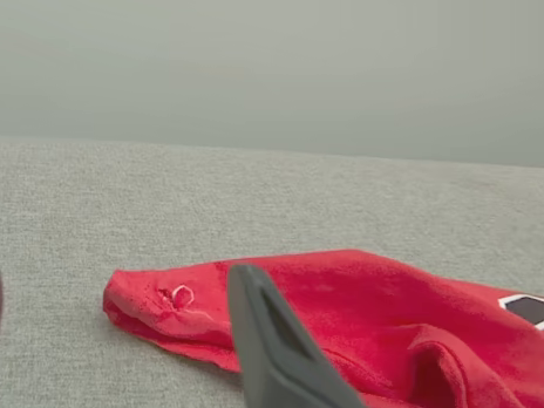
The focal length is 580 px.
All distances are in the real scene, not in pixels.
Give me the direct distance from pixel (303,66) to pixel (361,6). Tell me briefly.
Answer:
It comes to 3.1 inches.
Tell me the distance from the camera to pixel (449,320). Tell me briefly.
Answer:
About 10.6 inches from the camera.
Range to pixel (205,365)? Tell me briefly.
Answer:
The camera is 9.4 inches from pixel (205,365).
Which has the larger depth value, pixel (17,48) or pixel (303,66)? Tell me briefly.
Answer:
Pixel (303,66) is the more distant one.
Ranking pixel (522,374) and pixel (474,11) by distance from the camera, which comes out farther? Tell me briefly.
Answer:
I'd go with pixel (474,11).
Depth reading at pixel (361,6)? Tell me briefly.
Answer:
Close to 25.7 inches.
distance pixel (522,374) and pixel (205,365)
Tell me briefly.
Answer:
Looks like 4.7 inches.
